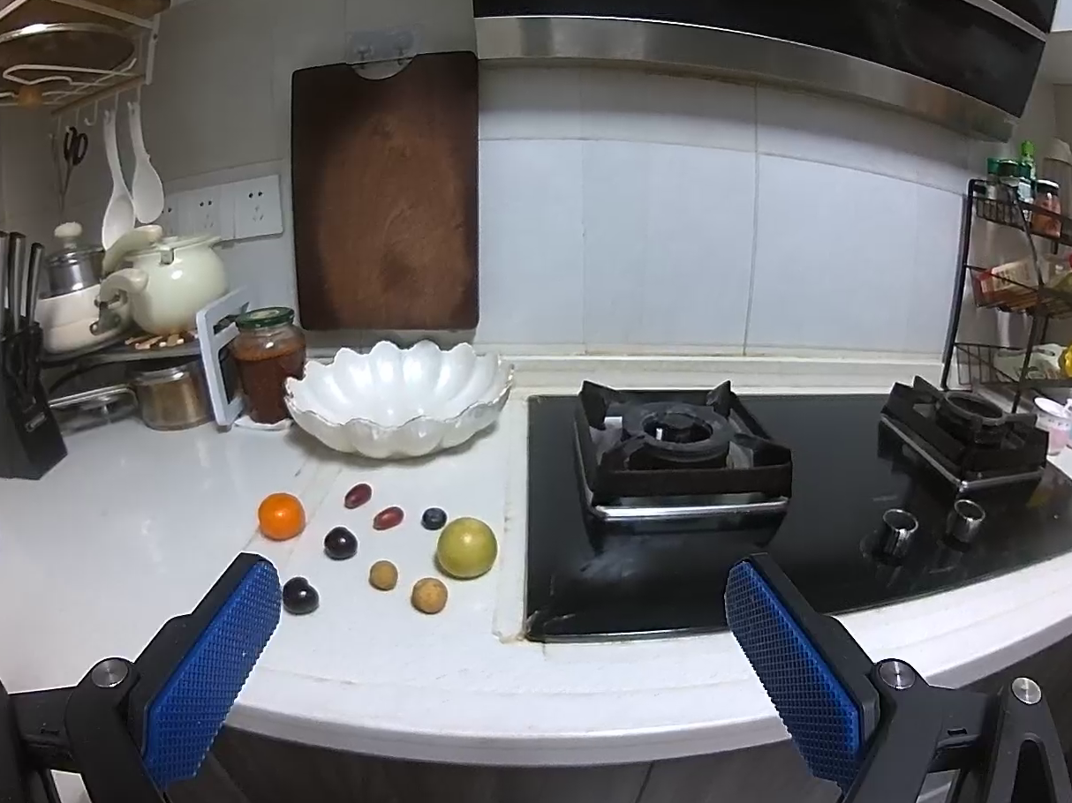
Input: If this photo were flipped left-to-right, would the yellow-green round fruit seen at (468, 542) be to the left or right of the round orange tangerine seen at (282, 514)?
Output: left
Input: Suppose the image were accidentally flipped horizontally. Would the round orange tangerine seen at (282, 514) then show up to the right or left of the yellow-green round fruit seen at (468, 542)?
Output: right
